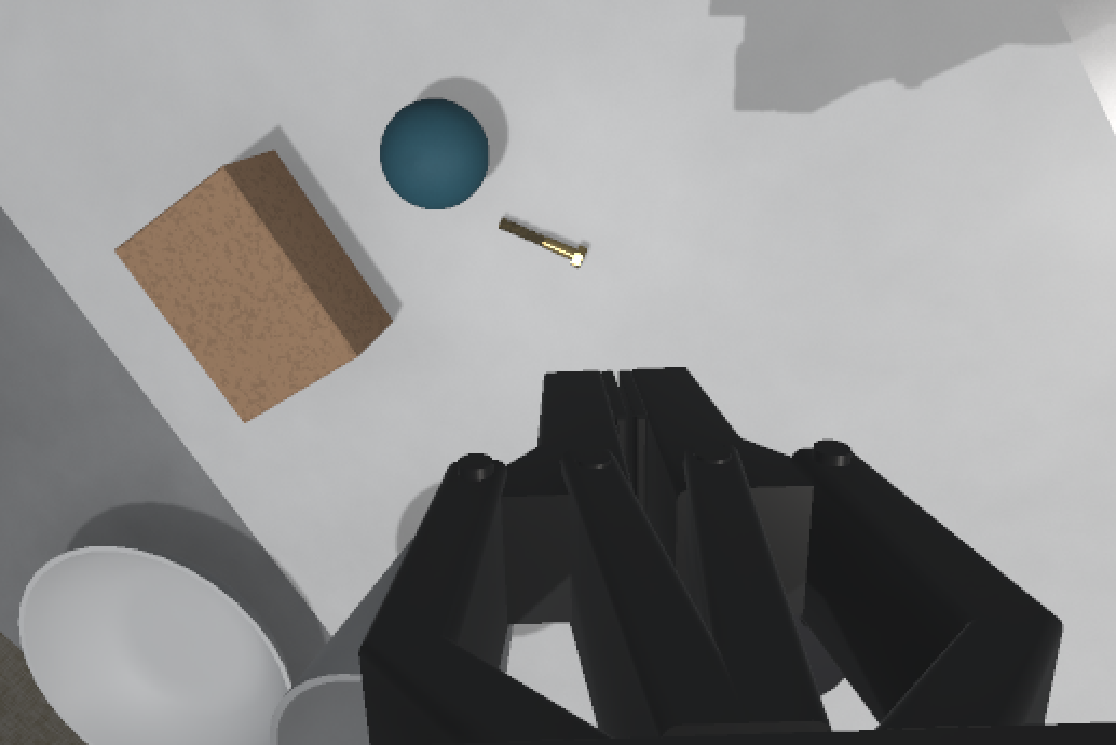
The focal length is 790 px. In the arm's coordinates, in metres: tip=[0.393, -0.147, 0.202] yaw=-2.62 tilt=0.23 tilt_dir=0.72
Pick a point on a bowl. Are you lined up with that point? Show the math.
Bowl: pixel (152, 657)
Going straight down, the gripper lands at: (662, 207)
Gap right in the image: about -0.276 m
Gap up in the image: about -0.254 m
Image right, in the arm's axes = (cos(yaw), sin(yaw)) = (cos(-2.62), sin(-2.62)) = (-0.867, -0.498)
Image up, in the arm's axes = (-sin(yaw), cos(yaw)) = (0.498, -0.867)
Move = gap right * image right + gap up * image up = -0.276 * (-0.867, -0.498) + (-0.254) * (0.498, -0.867) = (0.113, 0.358) m
New position = tip + move = (0.393, -0.147) + (0.113, 0.358) = (0.506, 0.211) m
Length of the move = sqrt(0.113^2 + 0.358^2) = 0.375 m
Lined up (within 0.02 m)? 0.375 >= 0.02, so no
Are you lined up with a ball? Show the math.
Ball: pixel (434, 154)
Going straight down, the gripper lands at: (662, 207)
Gap right in the image: about -0.075 m
Gap up in the image: about 0.027 m
Image right, in the arm's axes = (cos(yaw), sin(yaw)) = (cos(-2.62), sin(-2.62)) = (-0.867, -0.498)
Image up, in the arm's axes = (-sin(yaw), cos(yaw)) = (0.498, -0.867)
Move = gap right * image right + gap up * image up = -0.075 * (-0.867, -0.498) + 0.027 * (0.498, -0.867) = (0.078, 0.014) m
New position = tip + move = (0.393, -0.147) + (0.078, 0.014) = (0.471, -0.133) m
Length of the move = sqrt(0.078^2 + 0.014^2) = 0.079 m
Lined up (within 0.02 m)? 0.079 >= 0.02, so no
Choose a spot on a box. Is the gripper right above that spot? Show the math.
Box: pixel (255, 283)
Going straight down, the gripper lands at: (662, 207)
Gap right in the image: about -0.150 m
Gap up in the image: about -0.021 m
Image right, in the arm's axes = (cos(yaw), sin(yaw)) = (cos(-2.62), sin(-2.62)) = (-0.867, -0.498)
Image up, in the arm's axes = (-sin(yaw), cos(yaw)) = (0.498, -0.867)
Move = gap right * image right + gap up * image up = -0.150 * (-0.867, -0.498) + (-0.021) * (0.498, -0.867) = (0.120, 0.093) m
New position = tip + move = (0.393, -0.147) + (0.120, 0.093) = (0.513, -0.054) m
Length of the move = sqrt(0.120^2 + 0.093^2) = 0.152 m
Lined up (within 0.02 m)? 0.152 >= 0.02, so no
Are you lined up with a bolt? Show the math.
Bolt: pixel (545, 242)
Going straight down, the gripper lands at: (662, 207)
Gap right in the image: about -0.044 m
Gap up in the image: about -0.013 m
Image right, in the arm's axes = (cos(yaw), sin(yaw)) = (cos(-2.62), sin(-2.62)) = (-0.867, -0.498)
Image up, in the arm's axes = (-sin(yaw), cos(yaw)) = (0.498, -0.867)
Move = gap right * image right + gap up * image up = -0.044 * (-0.867, -0.498) + (-0.013) * (0.498, -0.867) = (0.032, 0.033) m
New position = tip + move = (0.393, -0.147) + (0.032, 0.033) = (0.425, -0.114) m
Length of the move = sqrt(0.032^2 + 0.033^2) = 0.046 m
Lined up (within 0.02 m)? 0.046 >= 0.02, so no
